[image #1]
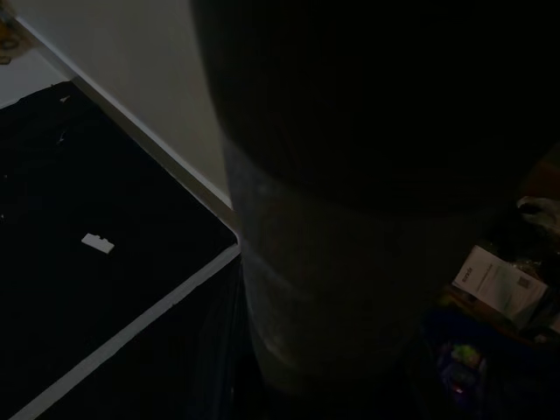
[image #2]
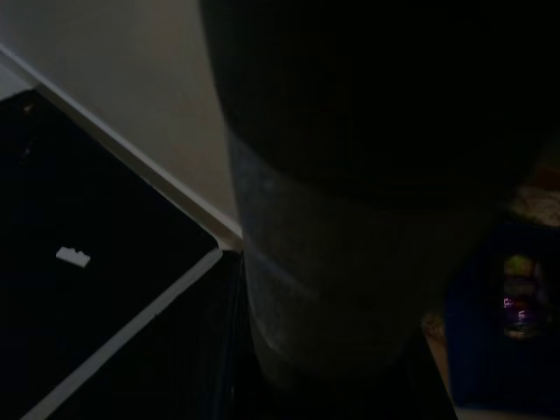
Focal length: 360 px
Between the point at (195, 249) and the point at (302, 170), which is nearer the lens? The point at (302, 170).
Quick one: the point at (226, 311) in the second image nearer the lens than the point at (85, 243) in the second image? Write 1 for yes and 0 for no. 1
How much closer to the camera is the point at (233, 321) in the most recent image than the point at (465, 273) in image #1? 23.9 in.
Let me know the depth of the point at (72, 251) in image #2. 32.2 in.
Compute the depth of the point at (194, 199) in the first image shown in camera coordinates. 36.9 in.
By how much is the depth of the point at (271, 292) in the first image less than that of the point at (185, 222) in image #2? 32.8 in.
